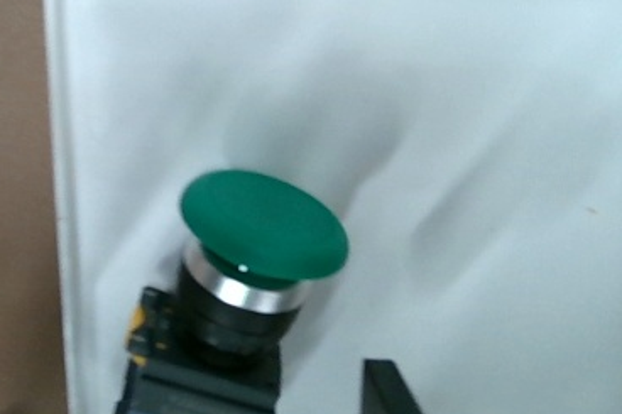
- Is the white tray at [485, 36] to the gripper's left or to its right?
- right
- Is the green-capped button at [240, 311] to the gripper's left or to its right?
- right
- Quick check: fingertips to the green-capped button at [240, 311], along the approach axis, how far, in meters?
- 0.025 m
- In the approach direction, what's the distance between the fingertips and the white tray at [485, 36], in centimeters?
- 5.6 cm
